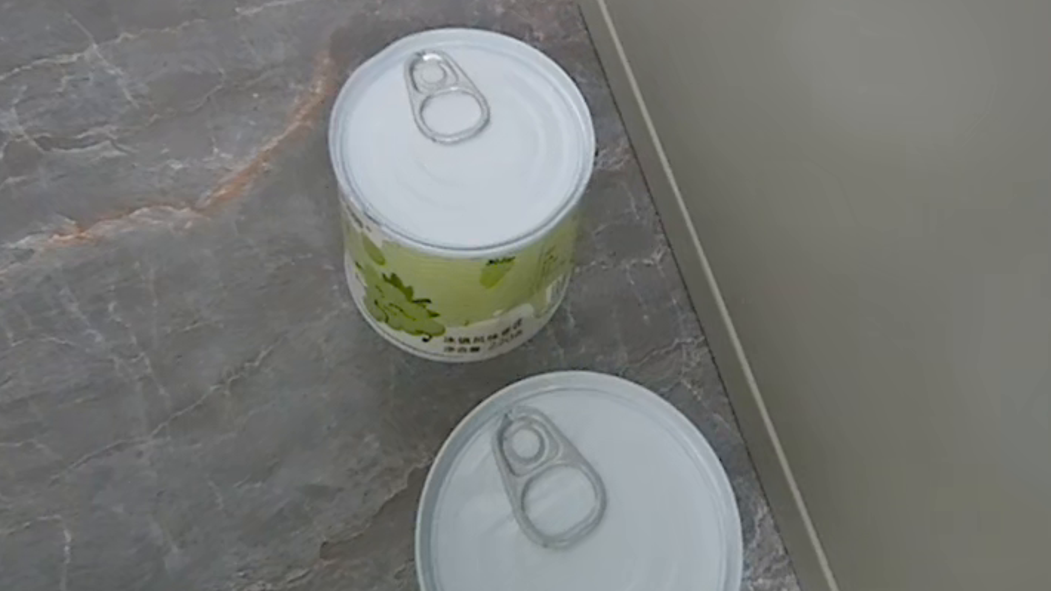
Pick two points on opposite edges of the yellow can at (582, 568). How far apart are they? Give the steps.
Physical span ≈ 7.4 cm
Edge pixels: (417, 575), (744, 562)
Span in pixels = √((744 − 417)² + (575 − 562)²) = 327 px
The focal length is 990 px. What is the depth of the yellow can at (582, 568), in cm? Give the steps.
Depth = focal length × physical span / span in pixels = 990 × 7.4 / 327 = 22.4 cm
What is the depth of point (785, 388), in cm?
28.1
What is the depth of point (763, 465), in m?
0.30
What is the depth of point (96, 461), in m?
0.28
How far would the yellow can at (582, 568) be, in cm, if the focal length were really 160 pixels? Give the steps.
Depth = focal length × physical span / span in pixels = 160 × 7.4 / 327 = 3.6 cm
